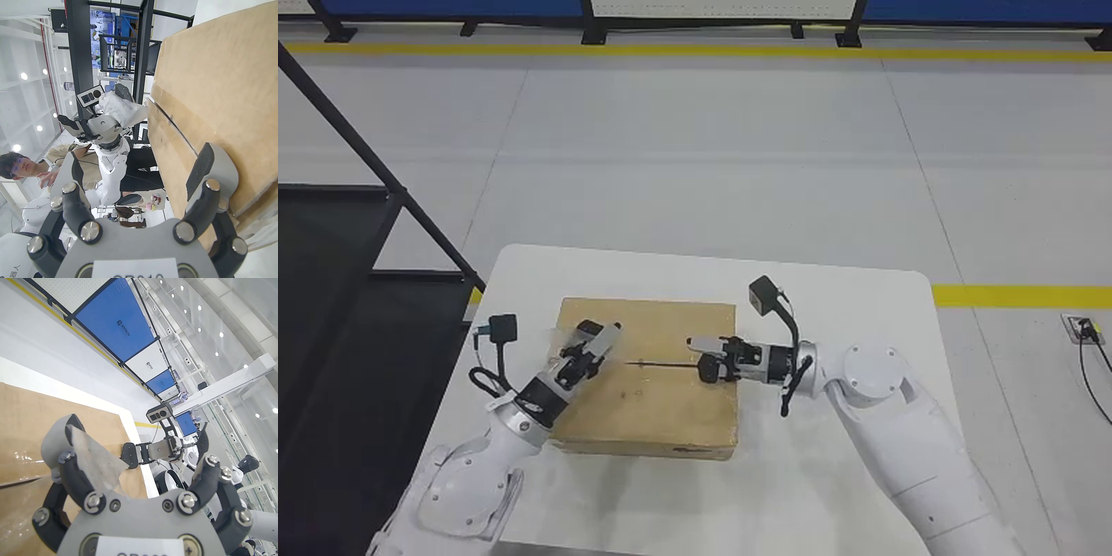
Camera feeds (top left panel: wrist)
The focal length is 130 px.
the tape scrap seen at [118, 107] → the box lid seen at [228, 92] length (cm): 19.1
depth at the tape scrap seen at [118, 107] (cm): 24.6
depth reading for the point at [38, 86] (cm): 445.4
lens-to-box lid seen at [228, 92] distance (cm): 9.0
